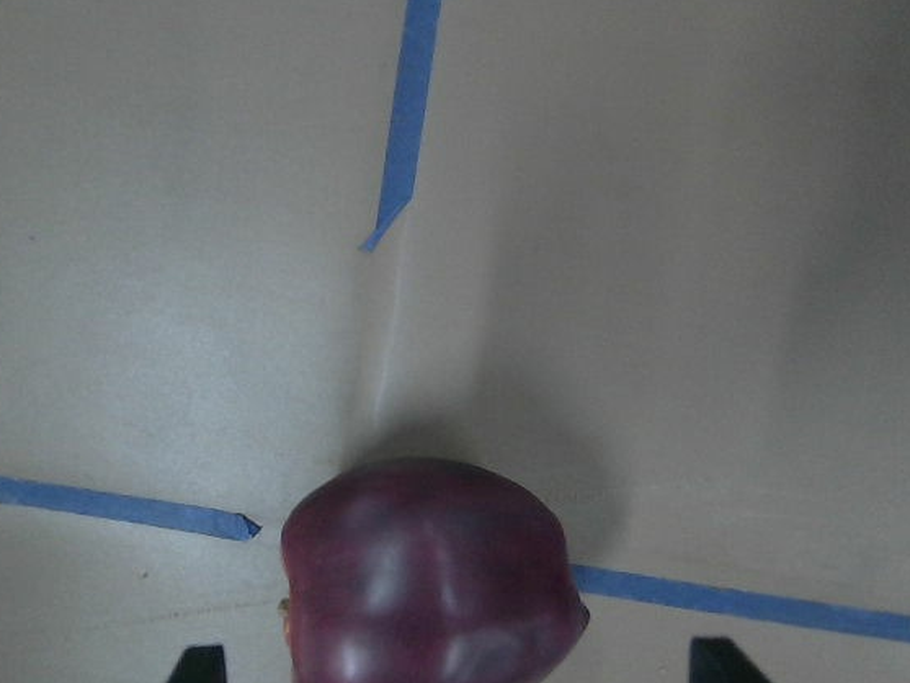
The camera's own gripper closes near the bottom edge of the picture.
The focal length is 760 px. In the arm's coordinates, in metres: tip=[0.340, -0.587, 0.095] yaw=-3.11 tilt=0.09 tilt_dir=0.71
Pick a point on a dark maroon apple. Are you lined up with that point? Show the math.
Dark maroon apple: pixel (427, 607)
Spot straight below the gripper: (452, 589)
Offset right in the image ≈ -0.007 m
Offset up in the image ≈ -0.004 m
Image right, in the arm's axes = (cos(yaw), sin(yaw)) = (cos(-3.11), sin(-3.11)) = (-1.000, -0.032)
Image up, in the arm's axes = (-sin(yaw), cos(yaw)) = (0.032, -1.000)
Move = offset right × image right + offset up × image up = -0.007 × (-1.000, -0.032) + (-0.004) × (0.032, -1.000) = (0.007, 0.004) m
Target = tip + move = (0.340, -0.587) + (0.007, 0.004) = (0.347, -0.583) m
Distance to move = √(0.007² + 0.004²) = 0.008 m
Lined up (within 0.02 m)? 0.008 < 0.02, so yes
